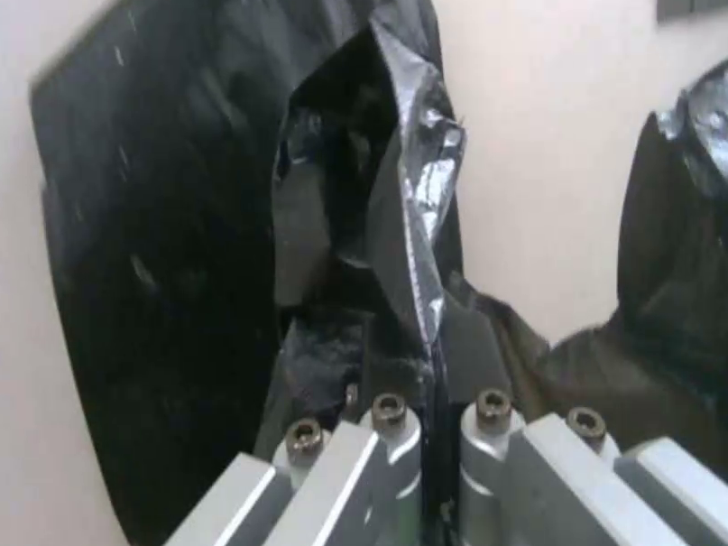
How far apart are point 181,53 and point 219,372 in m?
0.144

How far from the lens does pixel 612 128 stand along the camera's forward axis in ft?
1.536

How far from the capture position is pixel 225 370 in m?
0.286

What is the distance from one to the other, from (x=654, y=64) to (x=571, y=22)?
0.455 feet

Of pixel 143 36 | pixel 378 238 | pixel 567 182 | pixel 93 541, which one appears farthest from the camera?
pixel 567 182

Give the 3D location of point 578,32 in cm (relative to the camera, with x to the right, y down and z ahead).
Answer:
(21.1, -17.7, 41.6)

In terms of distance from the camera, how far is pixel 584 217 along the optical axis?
1.579 ft

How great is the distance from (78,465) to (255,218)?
19.1cm

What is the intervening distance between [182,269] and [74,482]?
155mm

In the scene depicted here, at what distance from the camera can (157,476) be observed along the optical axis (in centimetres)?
29.0

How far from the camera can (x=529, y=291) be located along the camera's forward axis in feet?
1.548

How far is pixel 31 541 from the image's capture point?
31.5 cm

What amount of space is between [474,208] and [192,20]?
0.270m

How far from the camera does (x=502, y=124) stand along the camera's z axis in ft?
1.328

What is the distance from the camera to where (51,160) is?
239 millimetres

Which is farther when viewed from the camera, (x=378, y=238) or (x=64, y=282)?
(x=64, y=282)

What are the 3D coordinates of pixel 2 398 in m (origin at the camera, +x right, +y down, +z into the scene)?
(-0.228, 0.059, 0.287)

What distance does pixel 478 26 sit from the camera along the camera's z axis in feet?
1.213

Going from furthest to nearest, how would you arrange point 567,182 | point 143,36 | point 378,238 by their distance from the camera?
point 567,182 → point 143,36 → point 378,238

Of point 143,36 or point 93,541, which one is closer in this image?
point 143,36

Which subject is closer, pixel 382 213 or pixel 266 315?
pixel 382 213

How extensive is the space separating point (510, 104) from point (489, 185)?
59 millimetres

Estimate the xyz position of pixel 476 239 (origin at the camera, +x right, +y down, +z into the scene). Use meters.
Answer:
(0.111, -0.025, 0.426)
